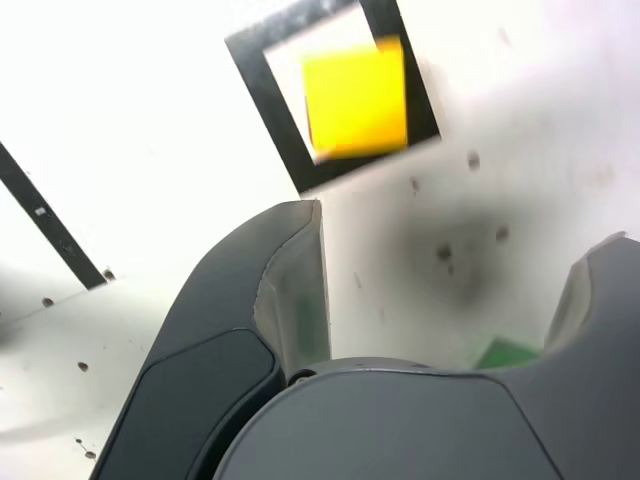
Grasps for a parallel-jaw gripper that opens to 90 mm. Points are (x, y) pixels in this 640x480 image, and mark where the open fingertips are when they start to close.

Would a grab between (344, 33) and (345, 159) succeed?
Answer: Yes

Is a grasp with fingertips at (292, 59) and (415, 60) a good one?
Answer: Yes

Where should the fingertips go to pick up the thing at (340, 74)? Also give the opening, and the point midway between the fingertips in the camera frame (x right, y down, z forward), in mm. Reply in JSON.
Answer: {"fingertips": [[292, 107], [418, 89]], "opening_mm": 71, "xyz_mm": [21, -79, 217]}

